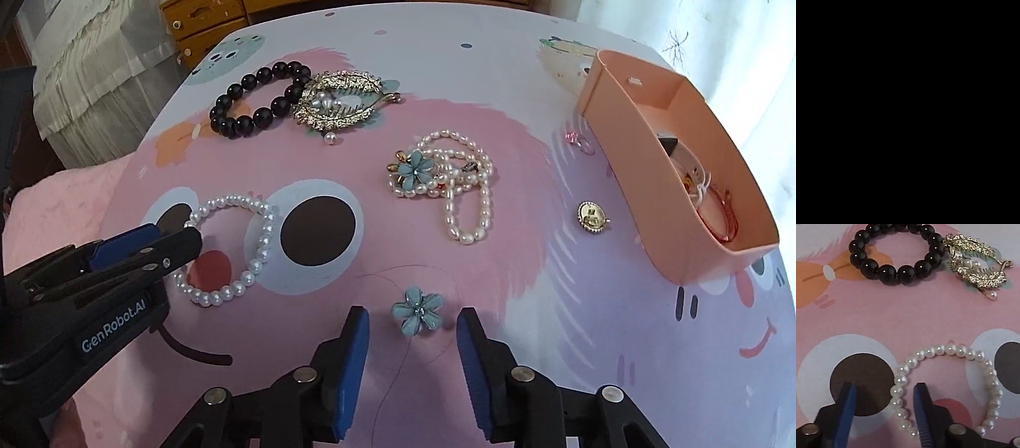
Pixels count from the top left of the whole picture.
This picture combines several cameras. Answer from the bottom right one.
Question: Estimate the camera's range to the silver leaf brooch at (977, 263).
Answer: 19.2 centimetres

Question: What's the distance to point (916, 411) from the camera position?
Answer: 11.2 centimetres

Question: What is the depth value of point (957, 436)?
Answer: 7.5 centimetres

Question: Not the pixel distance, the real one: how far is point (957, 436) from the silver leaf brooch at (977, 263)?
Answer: 16.6 centimetres

